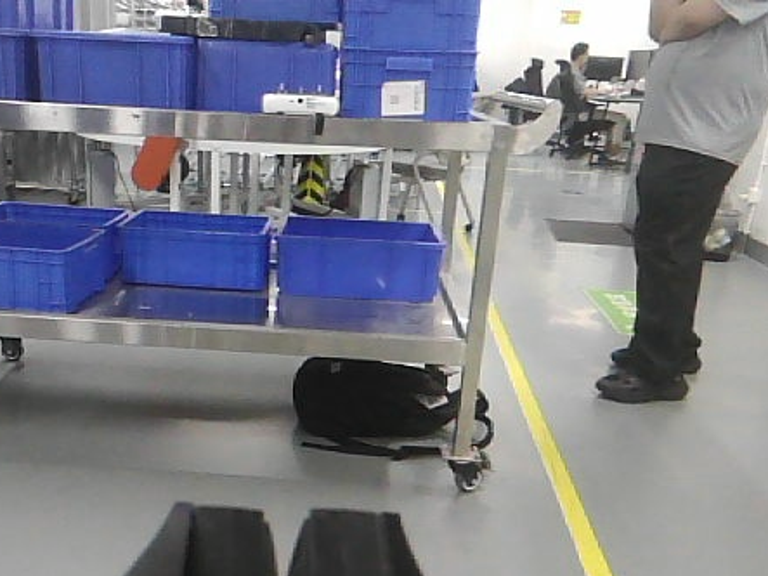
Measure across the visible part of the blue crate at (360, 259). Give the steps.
Actual size ≈ 42.2 cm
Edge pixels: (280, 255), (440, 263)
Size in the image = √((440 − 280)² + (263 − 255)²) = 160 px
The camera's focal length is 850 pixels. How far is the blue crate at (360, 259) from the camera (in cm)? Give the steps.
Depth = focal length × actual size / size in the image = 850 × 42.2 / 160 = 224.2 cm
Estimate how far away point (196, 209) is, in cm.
412.6
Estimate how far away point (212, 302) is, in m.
2.214
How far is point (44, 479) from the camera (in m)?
2.062
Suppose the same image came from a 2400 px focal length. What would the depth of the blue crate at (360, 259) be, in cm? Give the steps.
Depth = focal length × actual size / size in the image = 2400 × 42.2 / 160 = 633.0 cm
